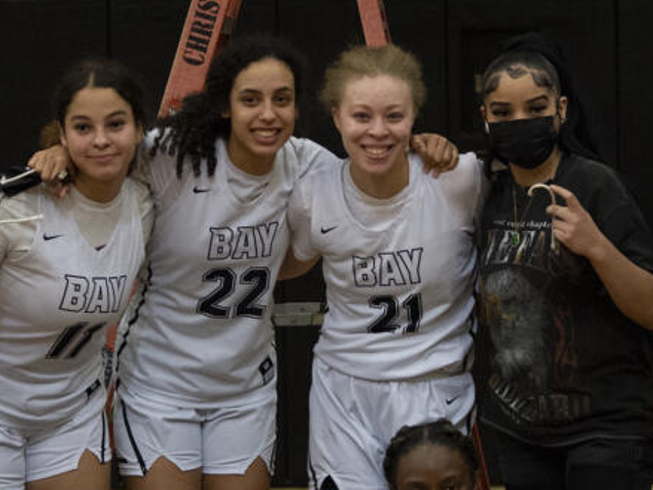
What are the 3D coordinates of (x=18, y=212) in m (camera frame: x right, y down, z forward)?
(-0.68, -0.07, 4.00)

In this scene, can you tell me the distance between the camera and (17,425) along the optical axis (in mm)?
4082

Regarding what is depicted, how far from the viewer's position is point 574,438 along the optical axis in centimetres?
382

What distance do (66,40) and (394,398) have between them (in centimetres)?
469

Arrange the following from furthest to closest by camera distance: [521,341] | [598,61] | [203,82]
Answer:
[598,61]
[203,82]
[521,341]

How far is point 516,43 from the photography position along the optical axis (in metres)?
4.03

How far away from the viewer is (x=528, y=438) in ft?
12.7

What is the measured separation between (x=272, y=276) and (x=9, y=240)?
62 cm

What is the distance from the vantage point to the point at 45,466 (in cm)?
410

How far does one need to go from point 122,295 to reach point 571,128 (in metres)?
1.06

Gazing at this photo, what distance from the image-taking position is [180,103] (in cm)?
438

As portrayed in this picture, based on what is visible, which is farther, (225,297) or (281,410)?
(281,410)

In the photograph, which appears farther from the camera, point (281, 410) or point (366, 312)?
point (281, 410)

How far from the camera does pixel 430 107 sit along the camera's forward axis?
818 centimetres

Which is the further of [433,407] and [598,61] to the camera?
[598,61]

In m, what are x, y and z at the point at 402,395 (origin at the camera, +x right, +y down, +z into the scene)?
(0.17, 0.33, 3.98)

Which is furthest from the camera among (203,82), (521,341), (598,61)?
(598,61)

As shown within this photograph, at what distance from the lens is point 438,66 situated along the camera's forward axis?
8.19m

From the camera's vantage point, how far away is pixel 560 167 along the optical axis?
3925 mm

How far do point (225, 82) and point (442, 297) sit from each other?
0.70 m

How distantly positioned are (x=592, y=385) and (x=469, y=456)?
314 mm

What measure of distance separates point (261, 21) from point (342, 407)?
442 cm

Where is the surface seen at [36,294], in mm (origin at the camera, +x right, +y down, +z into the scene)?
(-641, 109, 3995)
